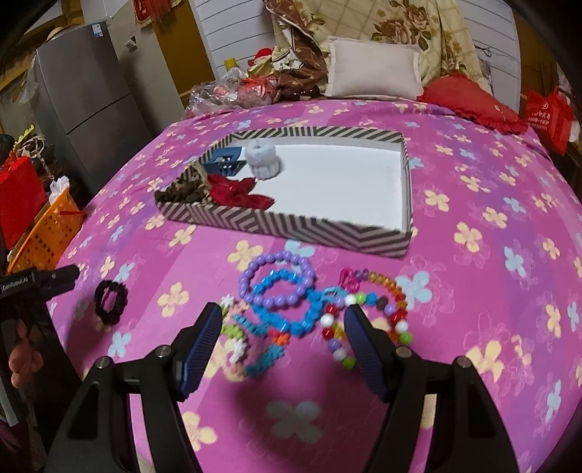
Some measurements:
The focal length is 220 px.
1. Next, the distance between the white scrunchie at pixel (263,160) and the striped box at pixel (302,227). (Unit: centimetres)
14.0 cm
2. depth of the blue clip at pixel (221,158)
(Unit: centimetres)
The depth is 36.7 cm.
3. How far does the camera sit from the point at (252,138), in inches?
The point at (252,138) sits about 15.8 in away.
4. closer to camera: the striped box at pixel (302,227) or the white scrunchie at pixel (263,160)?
Looks like the striped box.
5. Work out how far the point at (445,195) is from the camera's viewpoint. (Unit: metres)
0.222 m.
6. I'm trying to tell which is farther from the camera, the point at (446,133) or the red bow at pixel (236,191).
The farther one is the point at (446,133).
